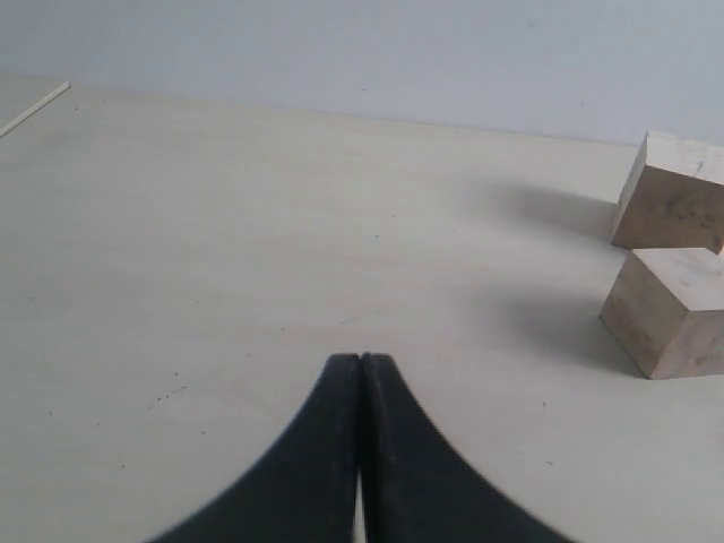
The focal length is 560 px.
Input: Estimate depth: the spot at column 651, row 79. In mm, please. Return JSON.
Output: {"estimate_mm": 616}
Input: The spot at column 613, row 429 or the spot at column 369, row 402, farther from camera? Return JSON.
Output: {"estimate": "spot at column 613, row 429"}
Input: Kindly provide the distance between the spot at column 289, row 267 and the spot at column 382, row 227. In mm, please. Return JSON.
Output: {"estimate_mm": 96}
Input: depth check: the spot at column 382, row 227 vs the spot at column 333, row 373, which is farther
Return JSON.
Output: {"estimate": "spot at column 382, row 227"}
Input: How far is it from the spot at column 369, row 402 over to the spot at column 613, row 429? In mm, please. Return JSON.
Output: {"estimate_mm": 274}
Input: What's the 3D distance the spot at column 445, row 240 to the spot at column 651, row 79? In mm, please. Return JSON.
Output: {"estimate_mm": 340}
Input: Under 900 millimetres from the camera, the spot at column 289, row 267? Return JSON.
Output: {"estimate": true}
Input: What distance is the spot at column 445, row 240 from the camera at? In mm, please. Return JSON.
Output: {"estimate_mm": 464}
